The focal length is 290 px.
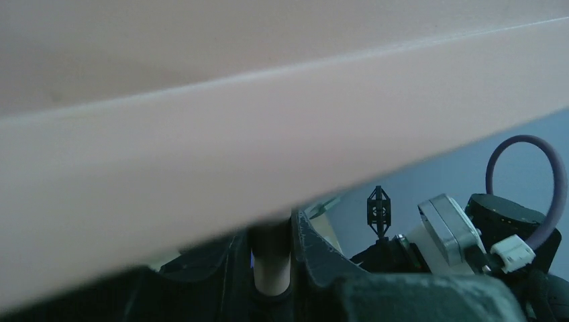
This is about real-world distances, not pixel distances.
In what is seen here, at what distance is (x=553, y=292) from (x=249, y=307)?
1.083 feet

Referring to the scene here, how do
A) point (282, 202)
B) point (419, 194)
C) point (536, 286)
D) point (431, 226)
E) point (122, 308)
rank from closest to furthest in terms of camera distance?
point (122, 308), point (282, 202), point (431, 226), point (536, 286), point (419, 194)

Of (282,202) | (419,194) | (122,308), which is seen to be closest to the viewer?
(122,308)

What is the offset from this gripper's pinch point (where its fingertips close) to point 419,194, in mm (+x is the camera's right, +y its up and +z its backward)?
(342, -59, -588)

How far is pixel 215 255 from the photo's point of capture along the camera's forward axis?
0.08 metres

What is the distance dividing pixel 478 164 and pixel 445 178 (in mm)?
77

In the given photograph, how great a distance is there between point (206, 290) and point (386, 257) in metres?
0.26

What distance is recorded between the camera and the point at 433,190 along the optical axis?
720 mm

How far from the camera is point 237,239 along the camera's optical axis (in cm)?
9.4

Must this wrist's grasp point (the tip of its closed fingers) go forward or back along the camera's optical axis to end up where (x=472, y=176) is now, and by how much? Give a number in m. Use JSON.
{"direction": "forward", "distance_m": 0.530}

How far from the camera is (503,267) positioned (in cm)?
23.2

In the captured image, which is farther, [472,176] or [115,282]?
[472,176]

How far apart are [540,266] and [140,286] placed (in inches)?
12.90

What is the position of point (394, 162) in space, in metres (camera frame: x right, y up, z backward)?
(0.032, 0.000, -0.085)

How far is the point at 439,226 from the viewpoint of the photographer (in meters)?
0.22

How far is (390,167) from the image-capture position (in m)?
0.09

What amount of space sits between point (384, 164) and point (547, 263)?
269 mm

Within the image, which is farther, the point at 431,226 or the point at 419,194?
the point at 419,194

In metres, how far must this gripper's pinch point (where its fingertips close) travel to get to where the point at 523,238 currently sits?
0.23

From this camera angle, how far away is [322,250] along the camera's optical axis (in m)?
0.09

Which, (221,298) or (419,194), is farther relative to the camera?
(419,194)

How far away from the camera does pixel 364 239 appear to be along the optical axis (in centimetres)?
82.7

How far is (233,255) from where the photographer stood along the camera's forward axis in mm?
82

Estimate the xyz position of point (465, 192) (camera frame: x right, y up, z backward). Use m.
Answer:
(0.421, -0.073, -0.682)

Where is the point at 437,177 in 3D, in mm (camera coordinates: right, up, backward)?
(373, -38, -720)
